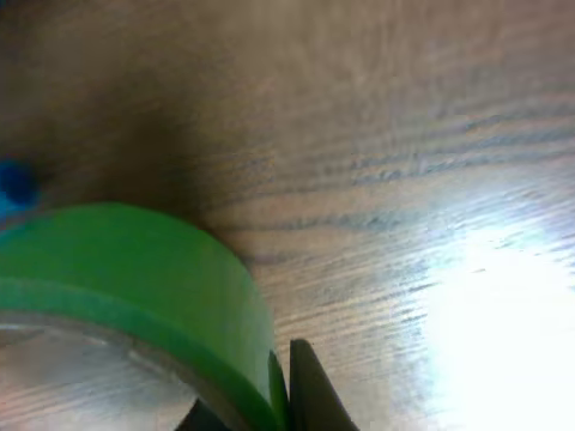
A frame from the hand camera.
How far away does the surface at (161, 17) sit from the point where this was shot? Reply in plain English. The surface at (161, 17) has a depth from the camera of 10.0 centimetres.
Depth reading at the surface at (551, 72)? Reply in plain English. As far as I can tell, the surface at (551, 72) is 10.3 centimetres from the camera.
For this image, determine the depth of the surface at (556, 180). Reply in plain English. The z-distance from the camera to the surface at (556, 180) is 11.0 centimetres.
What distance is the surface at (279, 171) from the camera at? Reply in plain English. The estimated depth of the surface at (279, 171) from the camera is 11.0 centimetres.
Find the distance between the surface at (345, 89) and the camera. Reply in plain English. Measured from the camera, the surface at (345, 89) is 10.4 centimetres away.
